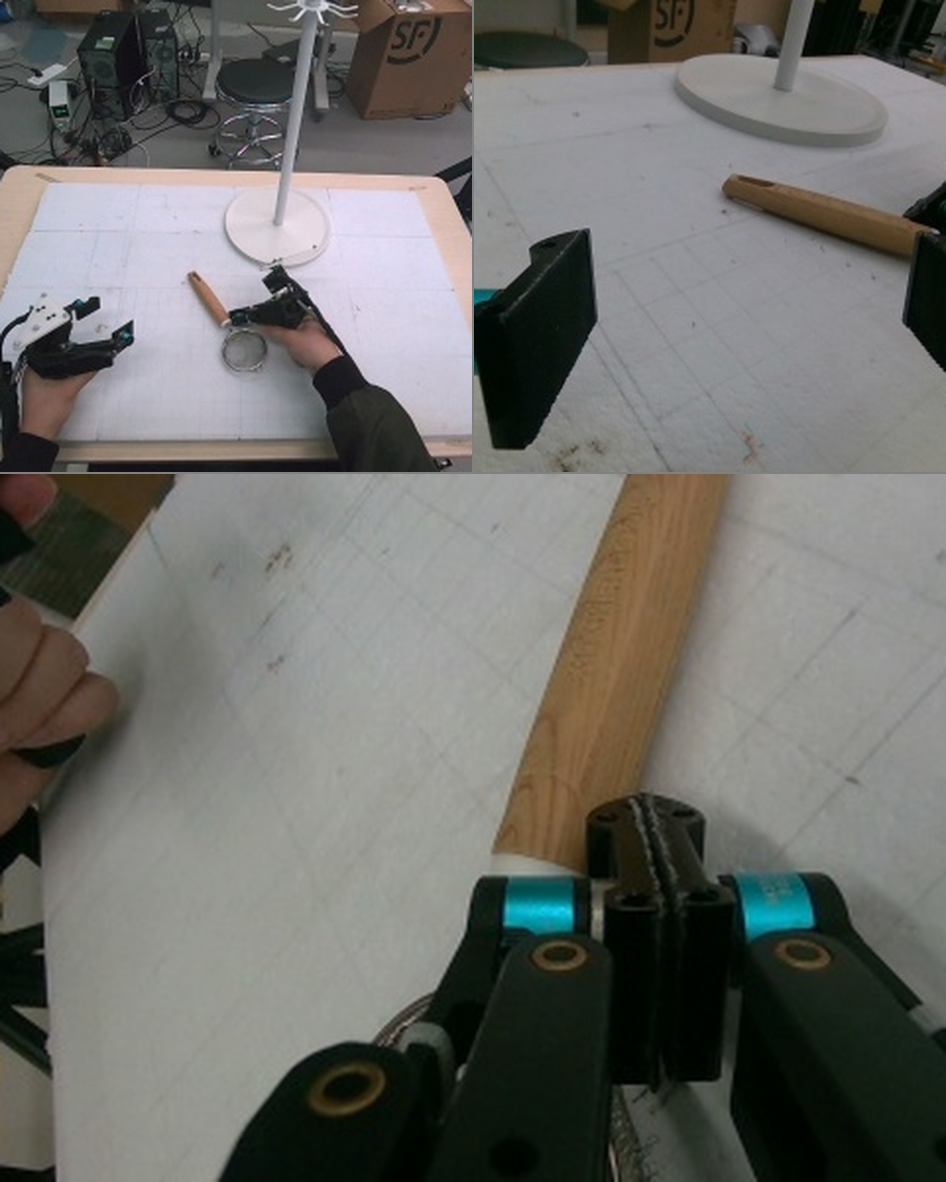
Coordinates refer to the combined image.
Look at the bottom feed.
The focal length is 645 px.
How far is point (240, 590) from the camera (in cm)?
25.4
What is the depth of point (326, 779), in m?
0.175
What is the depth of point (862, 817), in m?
0.094
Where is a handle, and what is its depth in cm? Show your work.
Position in the image: (613, 652)
Edges: (562, 646), (668, 681)
Size in pixels = sqrt((668 - 562)**2 + (681 - 646)**2) = 112 px
Physical size ~ 2.1 cm
Distance = focal length * physical size / size in pixels = 645 * 2.1 / 112 = 12.1 cm
